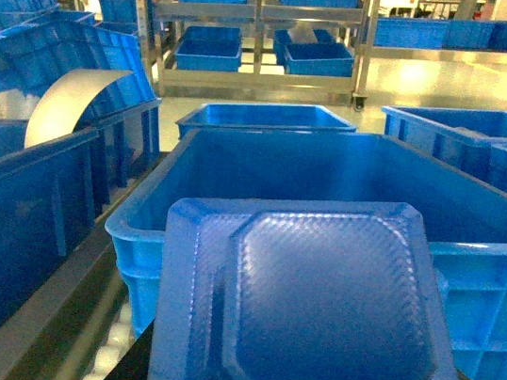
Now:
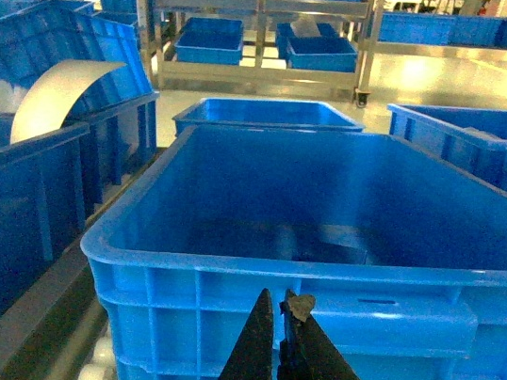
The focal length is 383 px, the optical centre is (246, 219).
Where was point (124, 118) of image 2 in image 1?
[130, 123]
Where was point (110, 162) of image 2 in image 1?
[117, 165]
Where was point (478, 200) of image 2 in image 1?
[460, 190]
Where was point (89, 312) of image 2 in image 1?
[102, 303]
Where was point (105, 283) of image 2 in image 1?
[126, 260]
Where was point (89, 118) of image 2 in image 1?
[97, 124]
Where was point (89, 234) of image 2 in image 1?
[110, 218]
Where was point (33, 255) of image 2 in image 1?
[49, 250]
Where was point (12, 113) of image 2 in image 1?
[25, 119]
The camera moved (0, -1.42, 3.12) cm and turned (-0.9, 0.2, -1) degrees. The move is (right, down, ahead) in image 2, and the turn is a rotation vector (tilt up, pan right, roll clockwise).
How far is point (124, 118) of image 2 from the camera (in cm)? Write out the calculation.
In image 1: (130, 123)
Lens distortion: small
With the camera's turn undone = (130, 123) rotated by (0.9, -0.2, 1) degrees = (130, 114)
Disparity in x = 130 − 124 = 6 px, too small to triangulate
Depth ≈ 76.4 cm
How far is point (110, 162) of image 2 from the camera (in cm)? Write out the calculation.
In image 1: (117, 165)
Lens distortion: small
With the camera's turn undone = (117, 165) rotated by (0.9, -0.2, 1) degrees = (116, 157)
Disparity in x = 116 − 110 = 6 px, too small to triangulate
Depth ≈ 70.9 cm
